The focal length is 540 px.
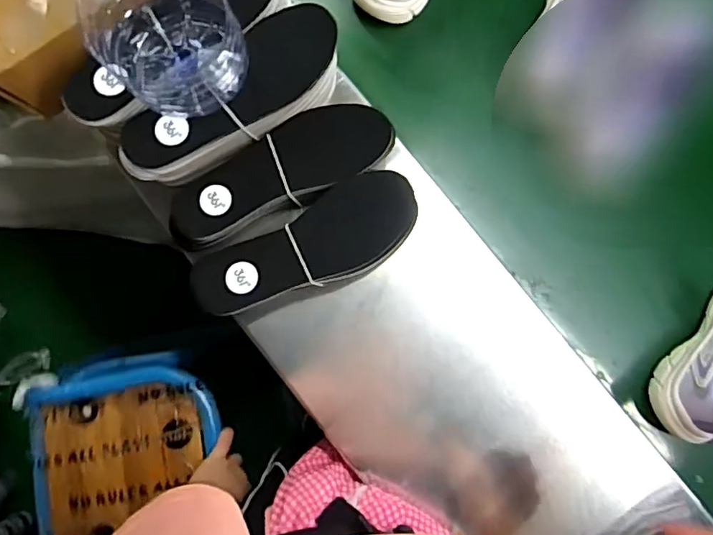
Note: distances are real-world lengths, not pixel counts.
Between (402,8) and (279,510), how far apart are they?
0.501 metres

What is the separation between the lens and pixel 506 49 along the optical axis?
0.590 meters

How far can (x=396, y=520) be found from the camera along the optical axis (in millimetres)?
499

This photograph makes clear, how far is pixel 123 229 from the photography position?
103.0 cm

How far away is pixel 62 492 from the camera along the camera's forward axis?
0.685 m

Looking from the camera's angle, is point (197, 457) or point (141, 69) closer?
point (141, 69)

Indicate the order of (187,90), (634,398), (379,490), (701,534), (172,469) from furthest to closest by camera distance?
(172,469) > (634,398) > (379,490) > (187,90) > (701,534)

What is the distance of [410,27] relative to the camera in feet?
1.940

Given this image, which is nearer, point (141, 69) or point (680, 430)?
point (141, 69)

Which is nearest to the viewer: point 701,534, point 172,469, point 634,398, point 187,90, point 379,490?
point 701,534

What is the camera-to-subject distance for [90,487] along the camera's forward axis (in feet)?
2.231

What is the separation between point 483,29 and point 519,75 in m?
0.067

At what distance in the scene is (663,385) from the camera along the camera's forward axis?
1.783ft

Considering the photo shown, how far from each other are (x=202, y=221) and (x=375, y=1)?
0.967 feet

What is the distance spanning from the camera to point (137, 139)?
1.517 ft

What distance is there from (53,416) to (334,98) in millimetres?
503

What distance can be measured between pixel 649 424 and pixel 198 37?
577 mm

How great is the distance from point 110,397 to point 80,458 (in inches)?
2.91

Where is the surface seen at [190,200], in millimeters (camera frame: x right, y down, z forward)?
(-147, -62, 493)

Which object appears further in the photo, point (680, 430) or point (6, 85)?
point (680, 430)

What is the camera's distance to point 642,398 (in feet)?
1.856

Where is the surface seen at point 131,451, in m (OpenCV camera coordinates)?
(-0.261, 0.211, 0.681)

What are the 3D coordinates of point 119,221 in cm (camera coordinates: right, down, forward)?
(-42.9, -8.8, 102.0)
